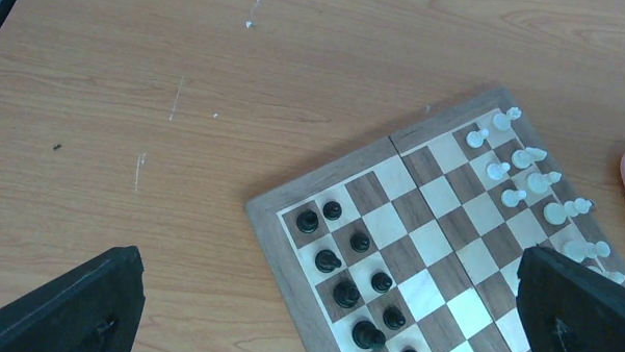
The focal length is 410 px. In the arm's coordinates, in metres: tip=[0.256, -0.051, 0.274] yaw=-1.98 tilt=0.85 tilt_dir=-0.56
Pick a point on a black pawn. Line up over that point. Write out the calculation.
Black pawn: pixel (367, 336)
Spot straight below the gripper: (279, 292)
Error right in the picture ~ 0.065 m
Error up in the picture ~ -0.031 m
Picture right, in the arm's axes = (cos(yaw), sin(yaw)) = (cos(-1.98), sin(-1.98)) = (-0.398, -0.917)
Picture up, in the arm's axes = (-sin(yaw), cos(yaw)) = (0.917, -0.398)
Move = error right * picture right + error up * picture up = 0.065 * (-0.398, -0.917) + (-0.031) * (0.917, -0.398) = (-0.054, -0.047) m
New position = tip + move = (0.256, -0.051) + (-0.054, -0.047) = (0.202, -0.098) m
Length of the move = sqrt((-0.054)**2 + (-0.047)**2) = 0.072 m
Lined up before moving (within 0.02 m)? 0.072 >= 0.02, so no
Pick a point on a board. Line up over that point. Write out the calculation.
Board: pixel (416, 189)
Spot straight below the gripper: (279, 292)
Error right in the picture ~ 0.117 m
Error up in the picture ~ 0.085 m
Picture right, in the arm's axes = (cos(yaw), sin(yaw)) = (cos(-1.98), sin(-1.98)) = (-0.398, -0.917)
Picture up, in the arm's axes = (-sin(yaw), cos(yaw)) = (0.917, -0.398)
Move = error right * picture right + error up * picture up = 0.117 * (-0.398, -0.917) + 0.085 * (0.917, -0.398) = (0.031, -0.141) m
New position = tip + move = (0.256, -0.051) + (0.031, -0.141) = (0.287, -0.192) m
Length of the move = sqrt(0.031**2 + (-0.141)**2) = 0.144 m
Lined up before moving (within 0.02 m)? 0.144 >= 0.02, so no
